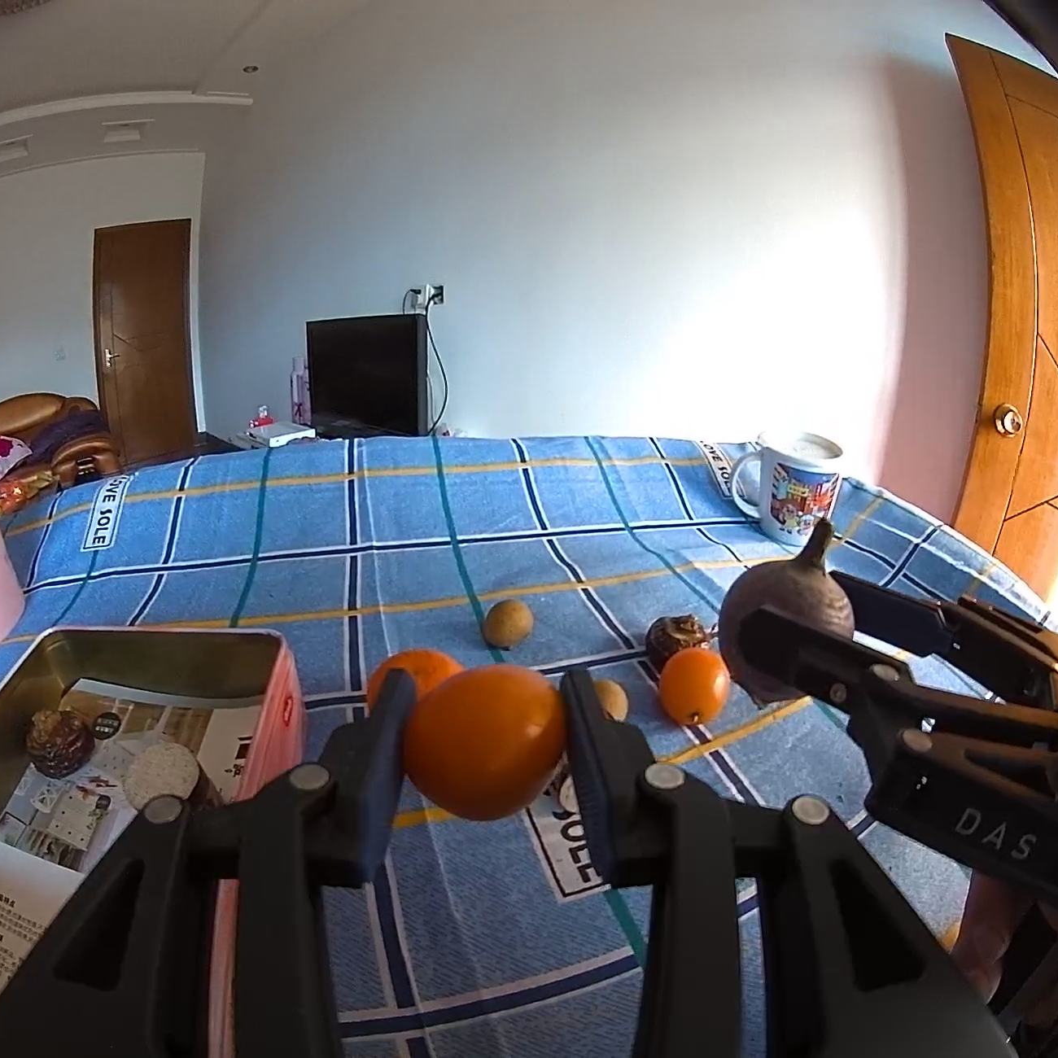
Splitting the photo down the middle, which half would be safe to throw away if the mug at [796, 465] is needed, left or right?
left
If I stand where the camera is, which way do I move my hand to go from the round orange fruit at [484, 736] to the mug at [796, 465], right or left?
right
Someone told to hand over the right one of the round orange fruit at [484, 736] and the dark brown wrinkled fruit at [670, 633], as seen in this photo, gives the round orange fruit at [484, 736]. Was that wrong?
yes
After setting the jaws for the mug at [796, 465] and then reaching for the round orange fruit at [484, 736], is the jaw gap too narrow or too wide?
too wide
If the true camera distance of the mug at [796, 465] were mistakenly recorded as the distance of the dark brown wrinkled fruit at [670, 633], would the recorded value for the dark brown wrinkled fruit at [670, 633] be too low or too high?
too high
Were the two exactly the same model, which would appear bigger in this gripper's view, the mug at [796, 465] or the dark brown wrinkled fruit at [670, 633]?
the dark brown wrinkled fruit
